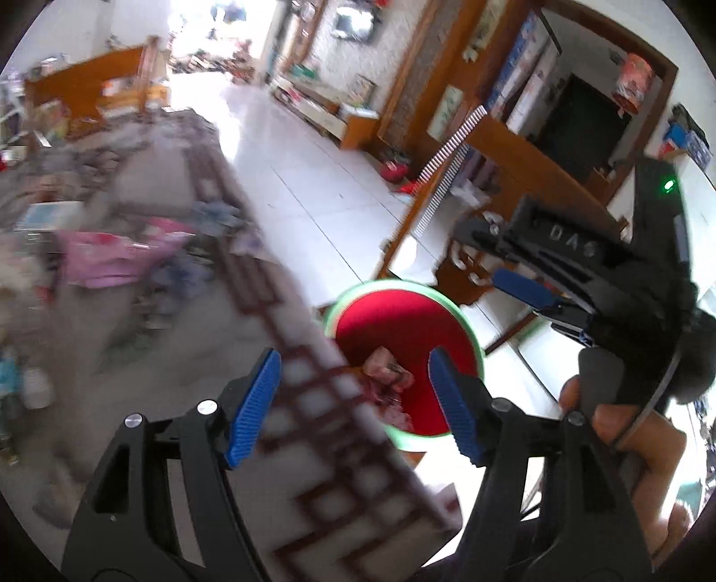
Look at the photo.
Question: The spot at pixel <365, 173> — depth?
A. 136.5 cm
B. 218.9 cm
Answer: B

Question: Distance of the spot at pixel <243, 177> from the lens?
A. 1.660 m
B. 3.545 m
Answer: A

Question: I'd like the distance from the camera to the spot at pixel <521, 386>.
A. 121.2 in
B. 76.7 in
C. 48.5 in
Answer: C

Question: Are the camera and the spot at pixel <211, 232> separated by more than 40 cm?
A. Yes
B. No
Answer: B

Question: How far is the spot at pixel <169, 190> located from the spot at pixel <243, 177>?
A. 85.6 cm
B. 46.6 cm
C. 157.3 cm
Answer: C

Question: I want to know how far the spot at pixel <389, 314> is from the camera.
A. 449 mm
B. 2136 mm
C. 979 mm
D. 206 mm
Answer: A

